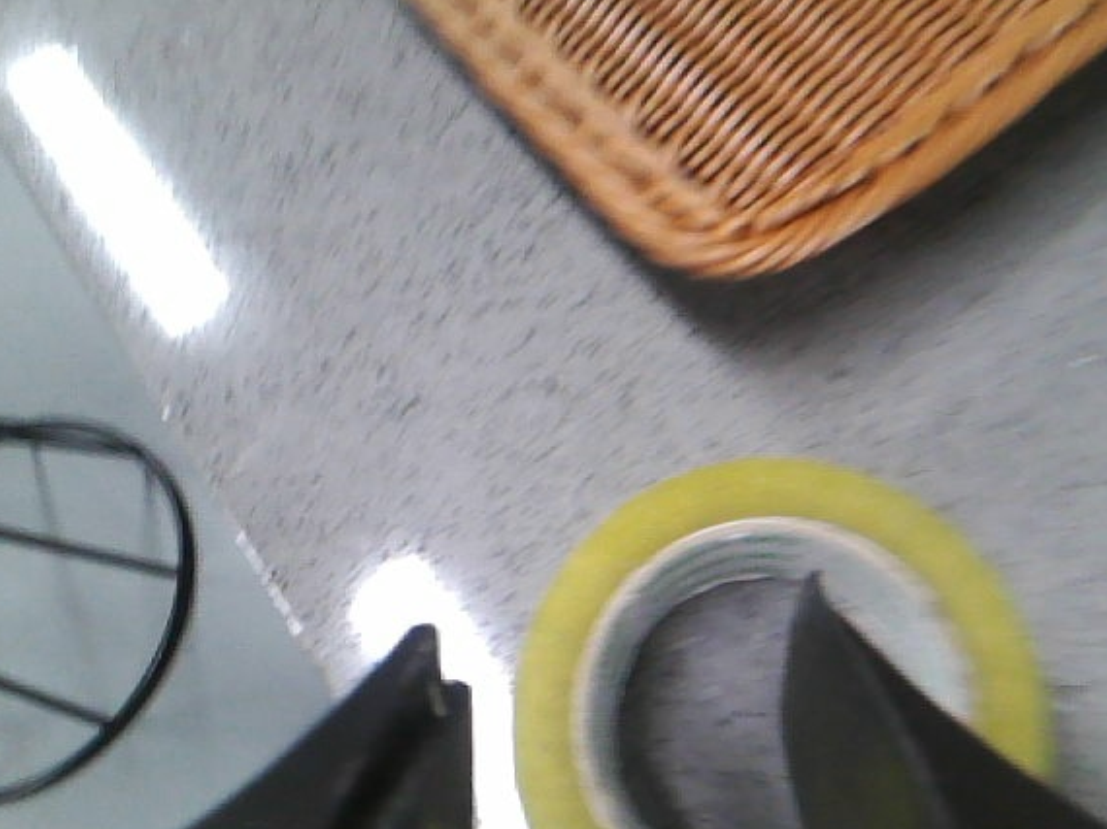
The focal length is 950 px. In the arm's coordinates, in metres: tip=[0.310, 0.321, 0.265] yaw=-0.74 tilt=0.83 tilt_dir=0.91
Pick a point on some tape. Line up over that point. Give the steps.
Tape: pixel (698, 499)
Going straight down, the gripper lands at: (679, 798)
Offset right in the image ≈ 0.010 m
Offset up in the image ≈ 0.059 m
Image right, in the arm's axes = (cos(yaw), sin(yaw)) = (cos(-0.74), sin(-0.74)) = (0.738, -0.674)
Image up, in the arm's axes = (-sin(yaw), cos(yaw)) = (0.674, 0.738)
Move = offset right × image right + offset up × image up = 0.010 × (0.738, -0.674) + 0.059 × (0.674, 0.738) = (0.047, 0.037) m
Goal = tip + move = (0.310, 0.321) + (0.047, 0.037) = (0.357, 0.358) m
Distance to move = √(0.047² + 0.037²) = 0.060 m
Lined up already (within 0.02 m)? 0.060 ≥ 0.02, so no
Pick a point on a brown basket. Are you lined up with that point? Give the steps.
Brown basket: pixel (740, 121)
Going straight down, the gripper lands at: (679, 798)
Offset right in the image ≈ 0.030 m
Offset up in the image ≈ 0.195 m
Image right, in the arm's axes = (cos(yaw), sin(yaw)) = (cos(-0.74), sin(-0.74)) = (0.738, -0.674)
Image up, in the arm's axes = (-sin(yaw), cos(yaw)) = (0.674, 0.738)
Move = offset right × image right + offset up × image up = 0.030 × (0.738, -0.674) + 0.195 × (0.674, 0.738) = (0.154, 0.124) m
Goal = tip + move = (0.310, 0.321) + (0.154, 0.124) = (0.464, 0.445) m
Distance to move = √(0.154² + 0.124²) = 0.198 m
Lined up (within 0.02 m)? 0.198 ≥ 0.02, so no
